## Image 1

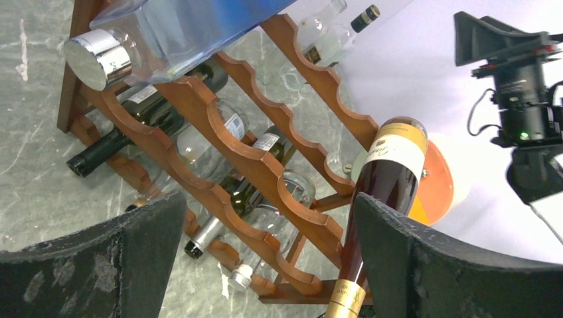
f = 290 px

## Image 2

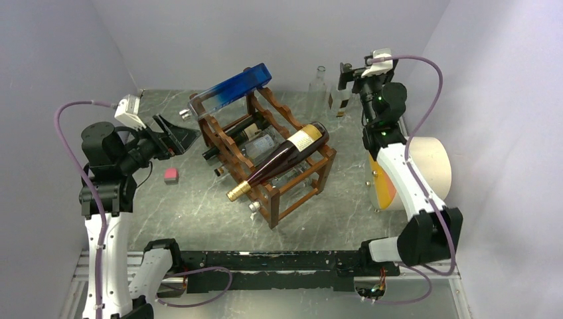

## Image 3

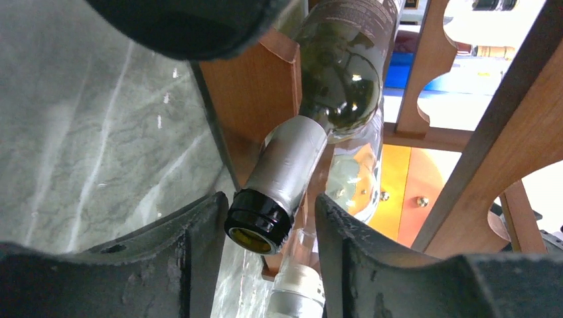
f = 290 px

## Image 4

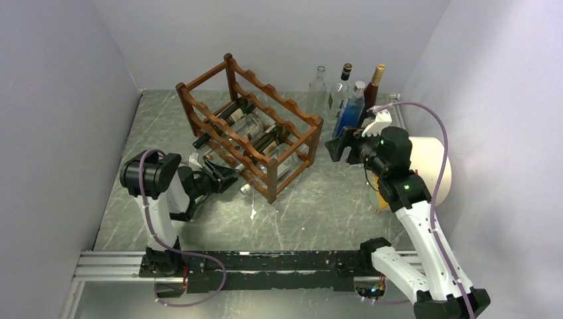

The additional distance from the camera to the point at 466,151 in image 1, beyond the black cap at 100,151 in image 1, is 15.2 inches.
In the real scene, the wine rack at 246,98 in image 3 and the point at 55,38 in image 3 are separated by 2.6 inches, point to point.
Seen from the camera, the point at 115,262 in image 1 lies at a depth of 3.4 inches.
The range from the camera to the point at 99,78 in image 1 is 7.1 inches.
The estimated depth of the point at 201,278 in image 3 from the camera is 4.2 inches.
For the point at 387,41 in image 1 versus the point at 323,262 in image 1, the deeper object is the point at 387,41 in image 1.
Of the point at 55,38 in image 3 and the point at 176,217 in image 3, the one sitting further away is the point at 176,217 in image 3.
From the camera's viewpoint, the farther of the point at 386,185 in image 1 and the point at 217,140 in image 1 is the point at 386,185 in image 1.
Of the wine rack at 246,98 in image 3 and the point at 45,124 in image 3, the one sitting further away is the wine rack at 246,98 in image 3.
